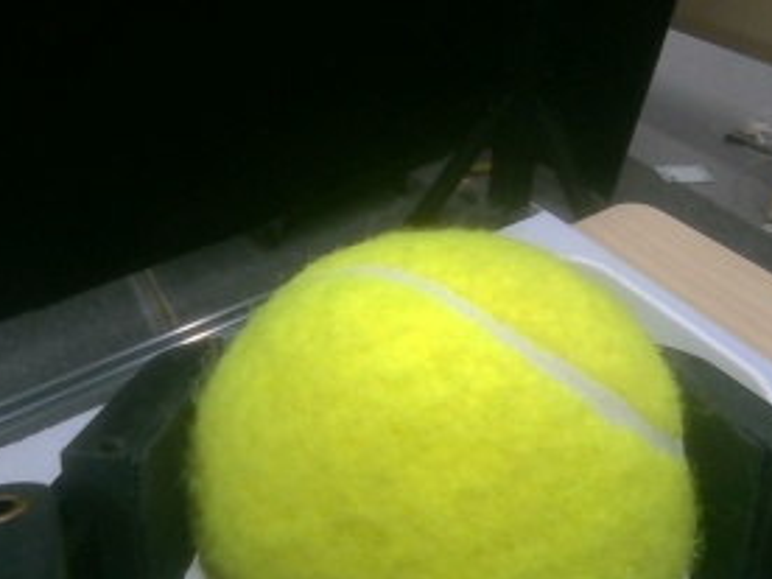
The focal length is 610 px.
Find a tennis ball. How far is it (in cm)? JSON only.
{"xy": [440, 476], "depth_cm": 6.3}
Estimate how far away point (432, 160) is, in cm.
143.5
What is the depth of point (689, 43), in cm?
229.7
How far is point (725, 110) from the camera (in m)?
1.929
